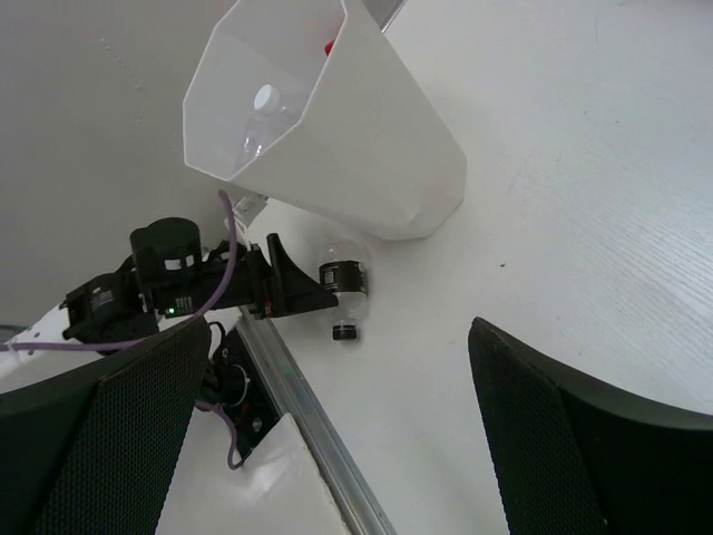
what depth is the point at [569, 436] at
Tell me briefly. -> Roughly 80 mm from the viewpoint.
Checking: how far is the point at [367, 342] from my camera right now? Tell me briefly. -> Estimated at 596 mm.
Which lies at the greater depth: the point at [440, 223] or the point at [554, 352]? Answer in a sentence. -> My answer is the point at [440, 223].
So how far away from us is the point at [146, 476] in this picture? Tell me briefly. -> Estimated at 105 mm.
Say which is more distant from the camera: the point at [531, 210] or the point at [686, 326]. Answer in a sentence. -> The point at [531, 210], it's more distant.
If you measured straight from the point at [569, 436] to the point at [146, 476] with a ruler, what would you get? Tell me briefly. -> Close to 96 mm.
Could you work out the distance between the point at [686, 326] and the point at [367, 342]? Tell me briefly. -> 354 mm
